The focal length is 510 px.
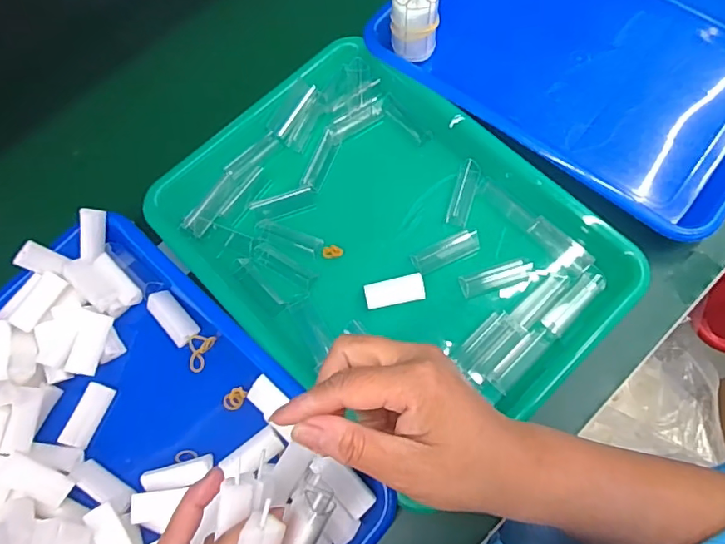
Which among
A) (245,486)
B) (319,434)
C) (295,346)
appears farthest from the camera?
(295,346)

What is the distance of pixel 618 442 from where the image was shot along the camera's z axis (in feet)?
2.40

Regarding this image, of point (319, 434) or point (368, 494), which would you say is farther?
point (368, 494)

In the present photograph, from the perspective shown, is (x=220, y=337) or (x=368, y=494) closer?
(x=368, y=494)

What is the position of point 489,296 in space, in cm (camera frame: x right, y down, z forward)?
(9.9, 1.9, 39.7)

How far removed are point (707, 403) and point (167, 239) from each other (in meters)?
0.71

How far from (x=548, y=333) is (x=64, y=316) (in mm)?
366

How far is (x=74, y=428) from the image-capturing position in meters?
0.36

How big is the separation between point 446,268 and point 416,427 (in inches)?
7.35

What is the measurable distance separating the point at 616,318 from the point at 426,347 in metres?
0.18

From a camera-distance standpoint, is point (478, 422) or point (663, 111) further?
point (663, 111)

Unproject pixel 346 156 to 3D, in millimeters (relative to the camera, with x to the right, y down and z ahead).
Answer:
(-14, -102, 449)

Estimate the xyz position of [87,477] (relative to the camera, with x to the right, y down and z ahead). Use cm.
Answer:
(-19.2, 14.4, 35.5)

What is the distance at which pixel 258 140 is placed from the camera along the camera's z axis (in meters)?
0.45

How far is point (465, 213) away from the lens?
418 millimetres

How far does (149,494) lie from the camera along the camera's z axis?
34.2 centimetres

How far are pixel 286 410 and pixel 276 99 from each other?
294 millimetres

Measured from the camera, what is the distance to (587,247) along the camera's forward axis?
1.275ft

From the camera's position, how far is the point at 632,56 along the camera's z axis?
0.46 meters

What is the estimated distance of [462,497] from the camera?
0.24 meters

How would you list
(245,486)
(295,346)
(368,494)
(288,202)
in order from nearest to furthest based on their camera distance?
(245,486) < (368,494) < (295,346) < (288,202)

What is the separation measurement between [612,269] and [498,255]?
0.272ft

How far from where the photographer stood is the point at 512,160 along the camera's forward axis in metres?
0.41
